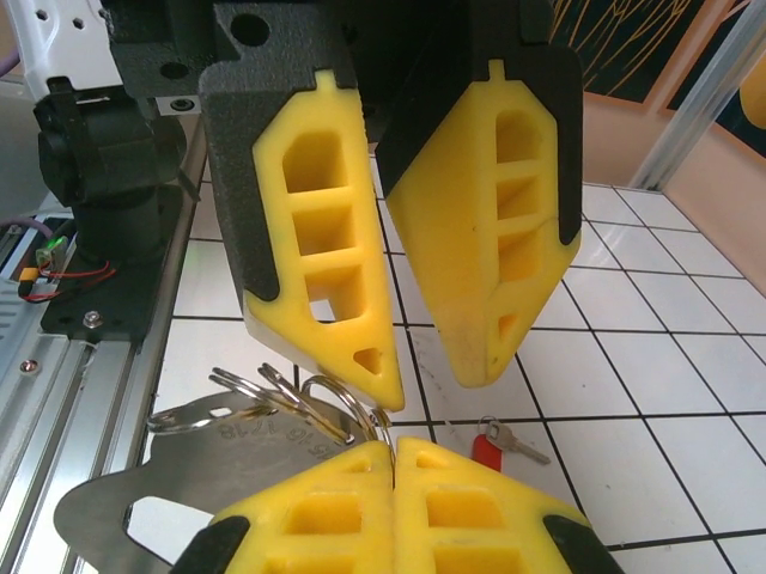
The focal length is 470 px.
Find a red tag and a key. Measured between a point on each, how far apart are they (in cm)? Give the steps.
Red tag: pixel (485, 453), depth ≈ 35.2 cm
Key: pixel (500, 435), depth ≈ 36.6 cm
Offset across the image ≈ 1.8 cm
Depth offset = 36.6 − 35.2 = 1.4 cm
Distance = √(offset across the image² + depth offset²) = √(1.8² + 1.4²) = 2.3 cm
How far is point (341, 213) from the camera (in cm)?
8.7
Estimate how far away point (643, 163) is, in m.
0.809
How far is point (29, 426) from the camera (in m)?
0.295
